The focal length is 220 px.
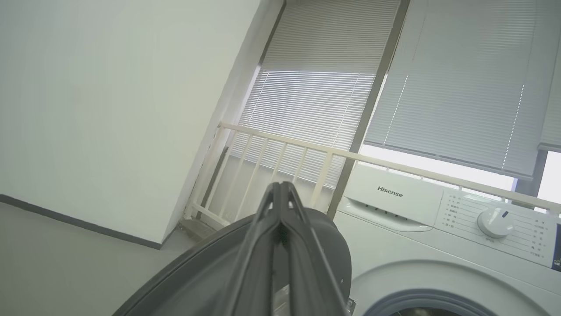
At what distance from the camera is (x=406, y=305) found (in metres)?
0.41

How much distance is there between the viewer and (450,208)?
41.5 centimetres

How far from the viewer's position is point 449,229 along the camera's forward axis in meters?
0.40

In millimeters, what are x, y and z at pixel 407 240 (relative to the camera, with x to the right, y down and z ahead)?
(260, 178, 427)

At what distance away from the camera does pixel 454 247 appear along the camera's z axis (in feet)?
1.27

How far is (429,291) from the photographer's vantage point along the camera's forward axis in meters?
0.39

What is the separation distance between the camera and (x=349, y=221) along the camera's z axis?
1.610 ft

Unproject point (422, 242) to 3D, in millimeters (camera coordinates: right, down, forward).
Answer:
(282, 177, 415)

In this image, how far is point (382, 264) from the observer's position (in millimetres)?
437

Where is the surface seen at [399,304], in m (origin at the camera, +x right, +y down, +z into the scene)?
(0.238, 0.301, 0.412)

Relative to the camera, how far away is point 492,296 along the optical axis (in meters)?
0.35

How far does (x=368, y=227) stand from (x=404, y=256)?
84mm

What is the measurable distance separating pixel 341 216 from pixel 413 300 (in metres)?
0.21

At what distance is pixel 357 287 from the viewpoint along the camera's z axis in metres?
0.45
